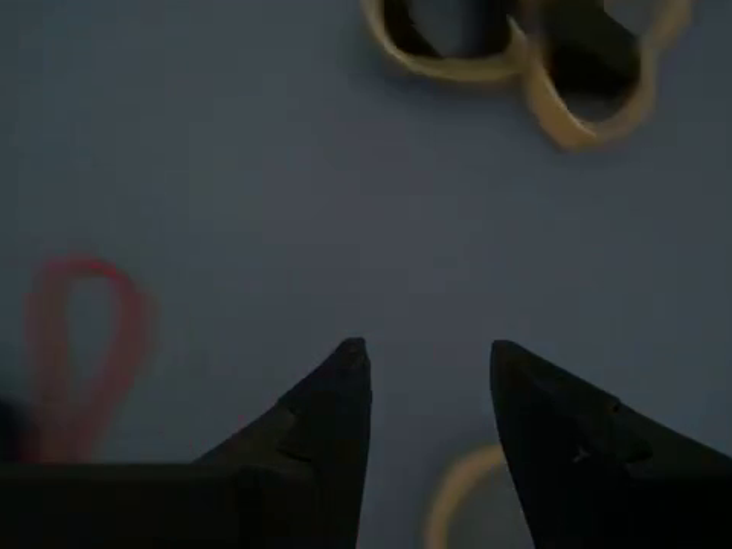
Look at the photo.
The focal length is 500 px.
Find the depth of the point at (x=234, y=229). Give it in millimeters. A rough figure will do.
175 millimeters.
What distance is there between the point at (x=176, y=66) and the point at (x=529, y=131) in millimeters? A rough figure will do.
137 millimeters.
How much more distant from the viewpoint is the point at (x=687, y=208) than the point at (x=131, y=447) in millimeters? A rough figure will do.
44 millimeters.
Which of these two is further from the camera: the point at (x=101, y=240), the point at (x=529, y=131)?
The point at (x=529, y=131).
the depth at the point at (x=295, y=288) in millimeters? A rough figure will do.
176 millimeters.
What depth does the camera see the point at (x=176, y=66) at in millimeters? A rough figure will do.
180 millimeters.
